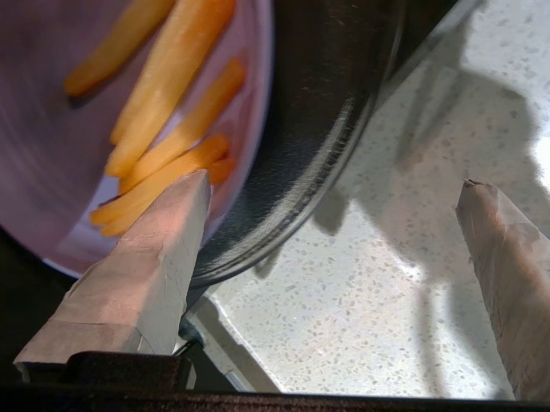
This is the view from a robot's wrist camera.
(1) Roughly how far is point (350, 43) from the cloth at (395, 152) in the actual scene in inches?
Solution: cloth not found
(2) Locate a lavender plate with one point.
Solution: (18, 131)
